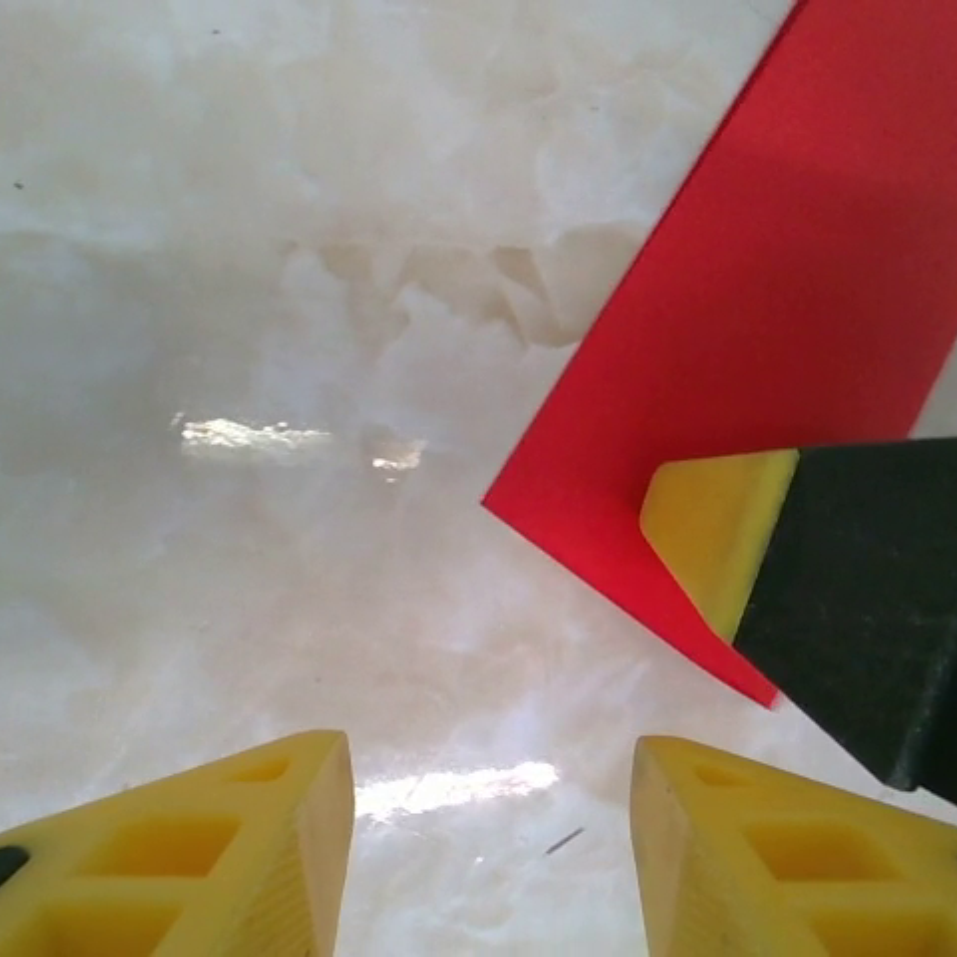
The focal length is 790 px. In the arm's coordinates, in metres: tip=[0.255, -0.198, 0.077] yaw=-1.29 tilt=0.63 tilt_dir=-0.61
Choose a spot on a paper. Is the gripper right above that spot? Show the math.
Paper: at (800, 300)
Spot straight below the gripper: (322, 638)
Offset right in the image ≈ 0.124 m
Offset up in the image ≈ 0.073 m
Image right, in the arm's axes = (cos(yaw), sin(yaw)) = (cos(-1.29), sin(-1.29)) = (0.277, -0.961)
Image up, in the arm's axes = (-sin(yaw), cos(yaw)) = (0.961, 0.277)
Move = offset right × image right + offset up × image up = 0.124 × (0.277, -0.961) + 0.073 × (0.961, 0.277) = (0.105, -0.099) m
New position = tip + move = (0.255, -0.198) + (0.105, -0.099) = (0.360, -0.297) m
Length of the move = √(0.105² + (-0.099)²) = 0.144 m
Lined up (within 0.02 m)? 0.144 ≥ 0.02, so no
